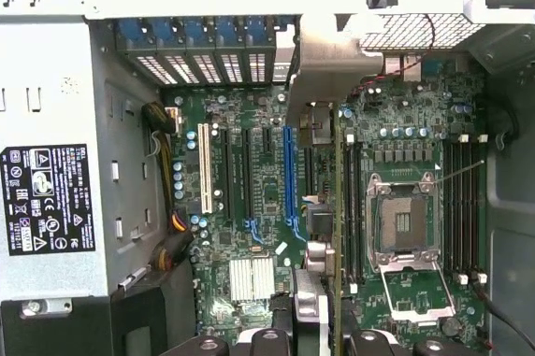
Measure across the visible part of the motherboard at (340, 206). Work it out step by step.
True span ~ 31.1 cm
Opposite edges: (179, 211), (484, 202)
Span in pixels = sqrt((484 - 179)**2 + (211 - 202)**2) = 305 px
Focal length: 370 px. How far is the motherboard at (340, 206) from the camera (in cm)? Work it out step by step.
Distance from the camera = focal length * true span / span in pixels = 370 * 31.1 / 305 = 37.7 cm
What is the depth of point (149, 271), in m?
0.292
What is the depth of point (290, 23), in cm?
25.3
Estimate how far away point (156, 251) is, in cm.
30.0
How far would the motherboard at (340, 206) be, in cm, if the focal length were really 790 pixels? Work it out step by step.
Distance from the camera = focal length * true span / span in pixels = 790 * 31.1 / 305 = 80.6 cm
